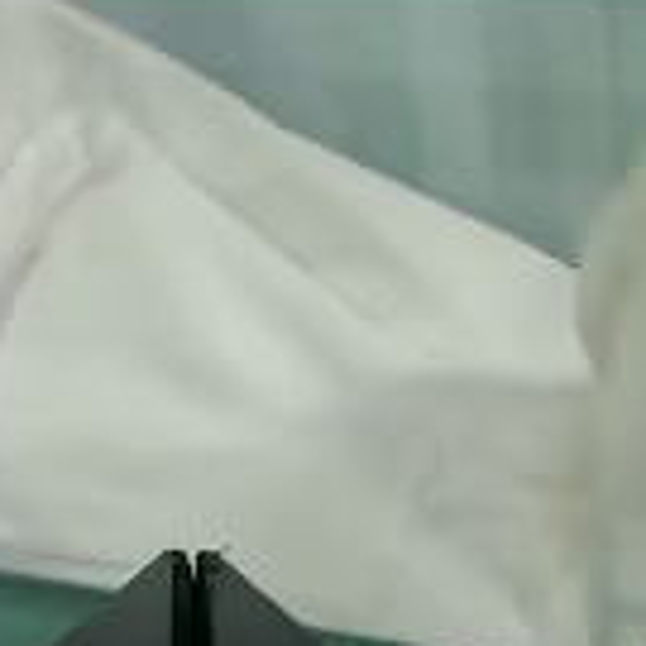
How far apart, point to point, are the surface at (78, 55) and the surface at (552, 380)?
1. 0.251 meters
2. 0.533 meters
1.

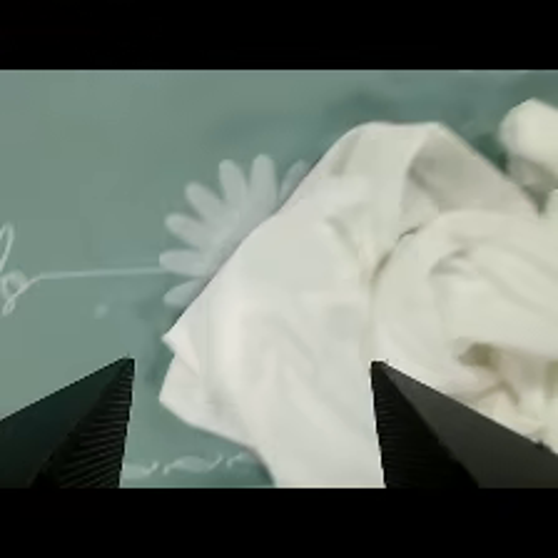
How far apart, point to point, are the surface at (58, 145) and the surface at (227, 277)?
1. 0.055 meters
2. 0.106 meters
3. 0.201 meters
2.

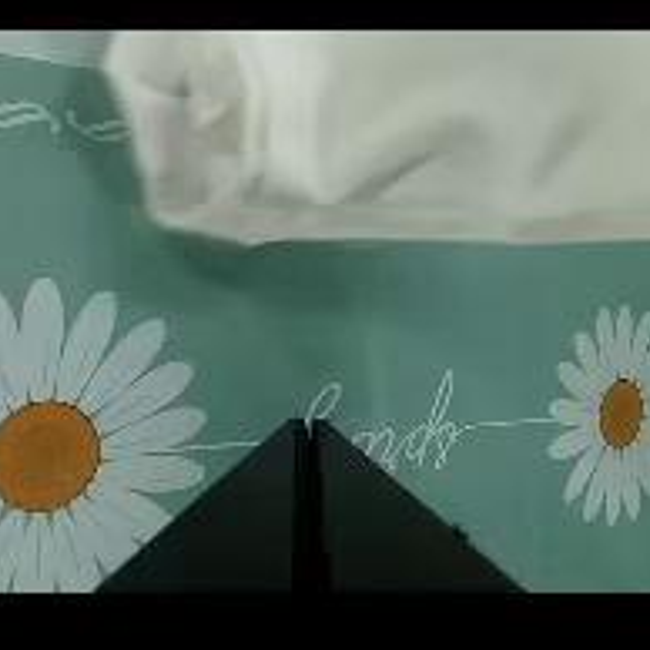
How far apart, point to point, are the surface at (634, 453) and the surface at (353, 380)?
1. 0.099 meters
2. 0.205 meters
2.

